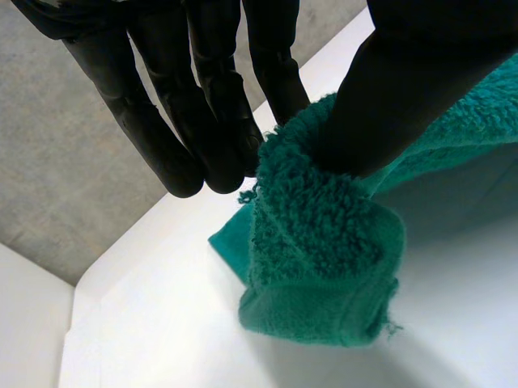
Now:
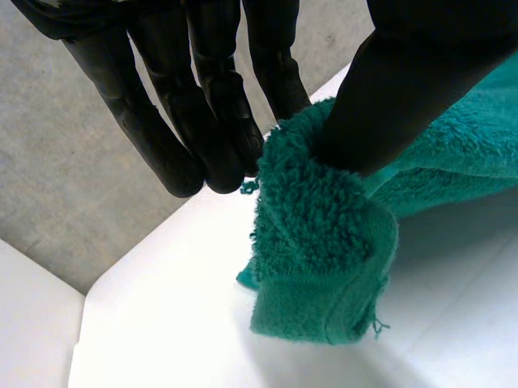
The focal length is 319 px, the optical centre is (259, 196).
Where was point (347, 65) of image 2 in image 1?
[329, 41]
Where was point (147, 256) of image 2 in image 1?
[136, 242]
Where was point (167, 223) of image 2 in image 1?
[155, 209]
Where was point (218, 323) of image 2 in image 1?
[210, 296]
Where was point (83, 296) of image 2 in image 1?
[73, 287]
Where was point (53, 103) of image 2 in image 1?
[27, 88]
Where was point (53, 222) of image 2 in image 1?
[36, 213]
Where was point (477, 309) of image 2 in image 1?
[467, 251]
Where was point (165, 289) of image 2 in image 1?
[156, 271]
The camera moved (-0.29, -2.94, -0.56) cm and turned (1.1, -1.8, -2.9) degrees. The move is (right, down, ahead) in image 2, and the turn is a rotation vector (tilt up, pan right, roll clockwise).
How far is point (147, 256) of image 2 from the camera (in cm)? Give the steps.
Match in image 1: (136, 242)
Lens distortion: small
Corrected for the turn = (136, 242) rotated by (-1.1, 1.8, 2.9) degrees = (145, 242)
Disparity in y = 242 - 256 = -14 px
Pixels from centre = 242 - 196 = 46 px
Depth = (focal length * move down - pixels from centre * move ahead) / disparity = (319 * (-2.94) - 46 * (-0.56)) / (-14) = (-937.86 - (-25.76)) / (-14) = -912.1 / (-14) = 65.2 cm
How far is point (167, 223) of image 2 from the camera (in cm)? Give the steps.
Match in image 1: (155, 209)
Lens distortion: small
Corrected for the turn = (155, 209) rotated by (-1.1, 1.8, 2.9) degrees = (165, 210)
Disparity in y = 210 - 223 = -13 px
Pixels from centre = 210 - 196 = 14 px
Depth = (focal length * move down - pixels from centre * move ahead) / disparity = (319 * (-2.94) - 14 * (-0.56)) / (-13) = (-937.86 - (-7.84)) / (-13) = -930.02 / (-13) = 71.5 cm
